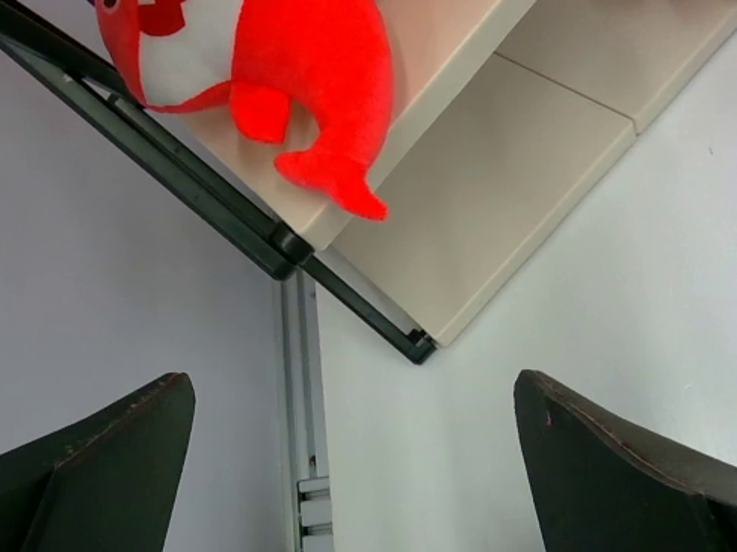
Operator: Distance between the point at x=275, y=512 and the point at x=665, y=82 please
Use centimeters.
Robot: 48.8 cm
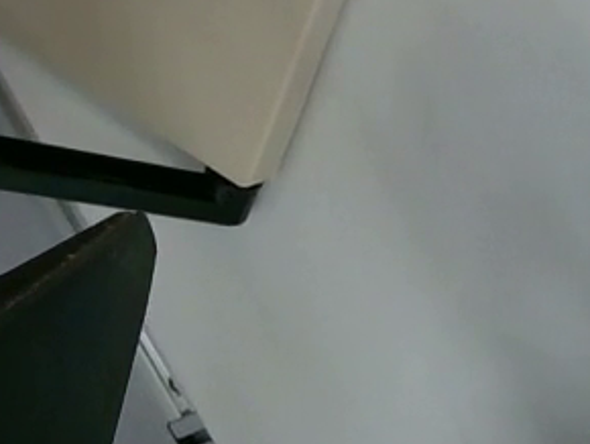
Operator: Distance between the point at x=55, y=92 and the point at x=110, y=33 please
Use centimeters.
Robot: 7.6 cm
